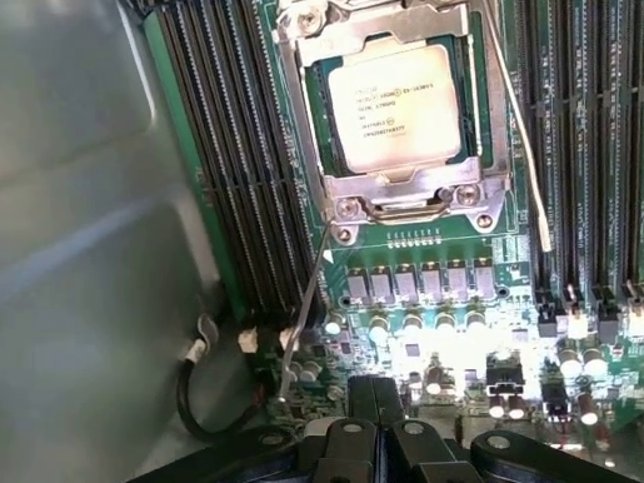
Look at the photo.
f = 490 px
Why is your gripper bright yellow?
It isn't; it's black.

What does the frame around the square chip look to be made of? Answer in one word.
Metal

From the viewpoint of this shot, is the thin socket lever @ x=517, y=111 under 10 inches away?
yes

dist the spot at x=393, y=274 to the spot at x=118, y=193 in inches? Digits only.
4.4

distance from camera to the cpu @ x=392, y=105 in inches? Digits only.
6.9

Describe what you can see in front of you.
I'm looking down at a green circuit board with a square processor in an open metal socket, flanked by rows of long dark slots. Small electronic components sit below the socket under a bright light, and a plain grey surface is on the left. My own gripper reaches in from the bottom edge.

